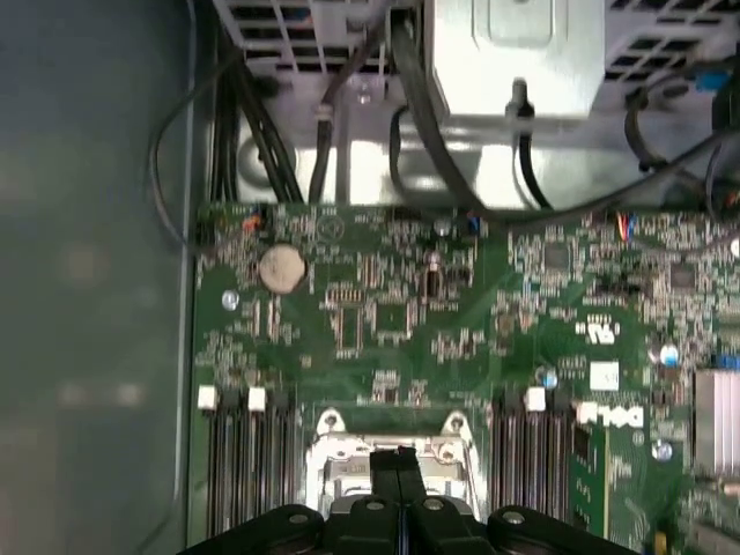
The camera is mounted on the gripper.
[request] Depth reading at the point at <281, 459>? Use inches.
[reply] around 7.9 inches
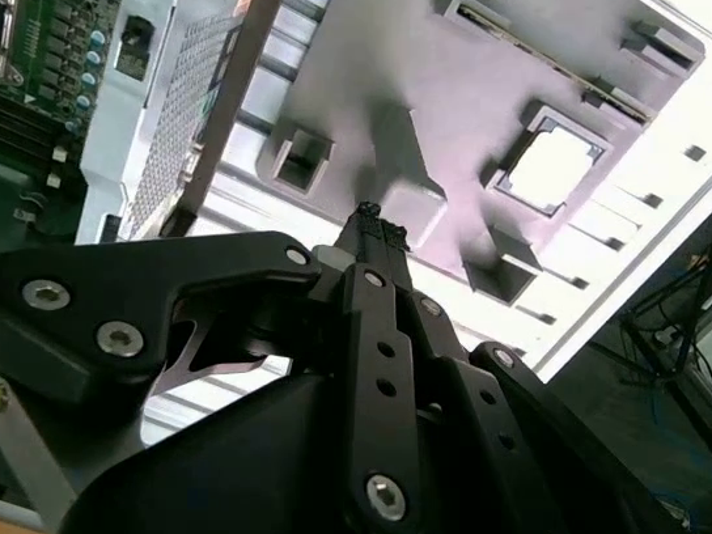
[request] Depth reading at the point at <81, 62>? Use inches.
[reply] around 12.3 inches
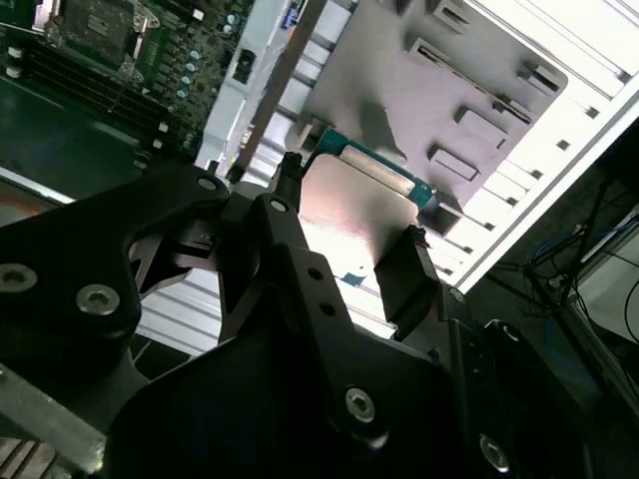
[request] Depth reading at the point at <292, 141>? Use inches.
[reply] around 17.2 inches
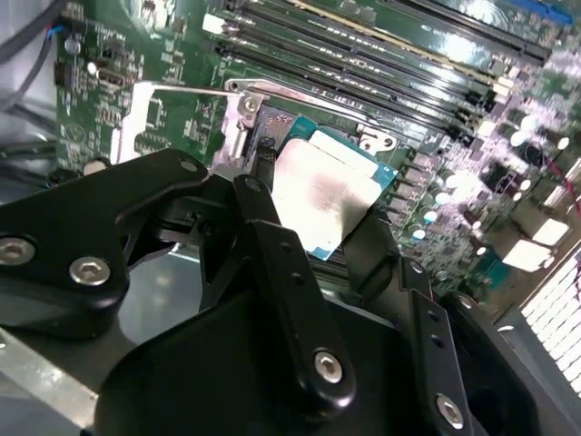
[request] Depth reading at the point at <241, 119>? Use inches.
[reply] around 8.0 inches
